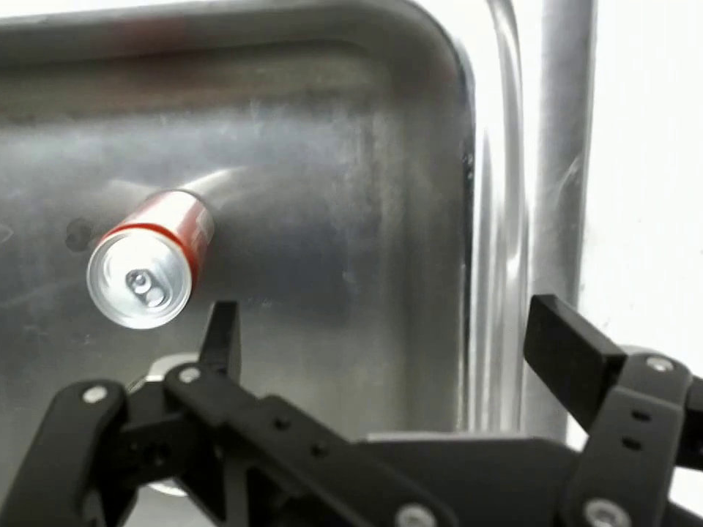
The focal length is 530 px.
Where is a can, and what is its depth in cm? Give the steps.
Location: (149, 255)
Edges: (105, 234), (196, 279)
Size in pixels = √((196 − 105)² + (279 − 234)²) = 102 px
Real size ≈ 5.1 cm
Depth = focal length × real size / size in pixels = 530 × 5.1 / 102 = 26.5 cm
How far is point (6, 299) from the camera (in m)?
0.390
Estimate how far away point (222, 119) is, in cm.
35.4
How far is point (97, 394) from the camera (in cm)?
10.5
